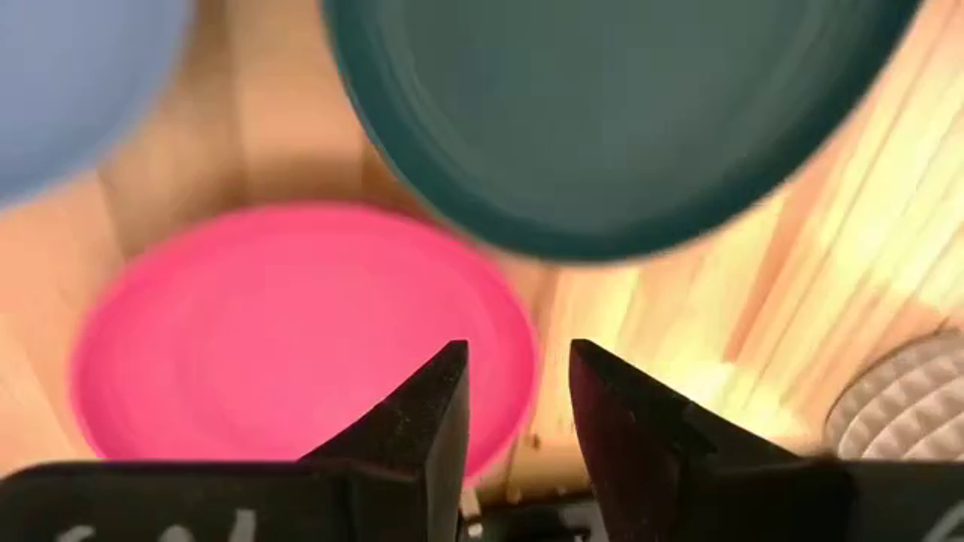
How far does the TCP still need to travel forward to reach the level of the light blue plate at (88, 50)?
5.8 centimetres
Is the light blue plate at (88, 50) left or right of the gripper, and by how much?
left: 12.4 centimetres
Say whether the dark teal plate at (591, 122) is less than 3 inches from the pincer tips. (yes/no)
no
